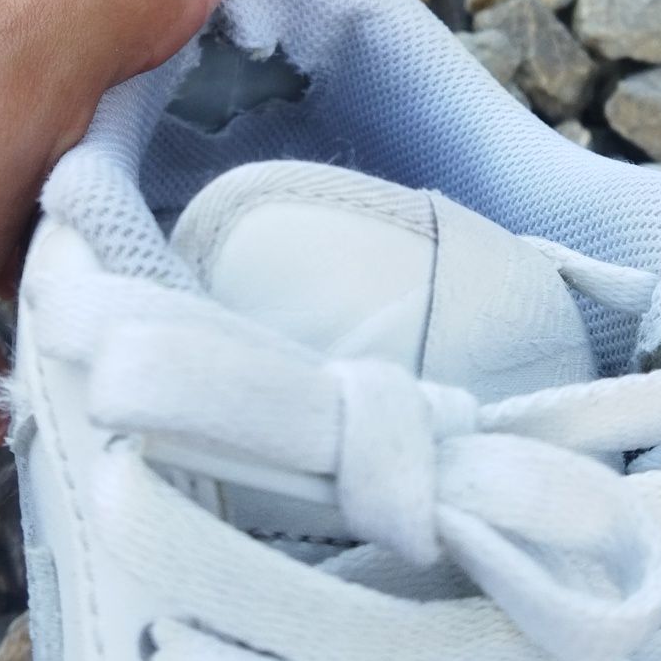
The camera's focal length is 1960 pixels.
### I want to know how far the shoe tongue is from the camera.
I'd estimate 285 mm.

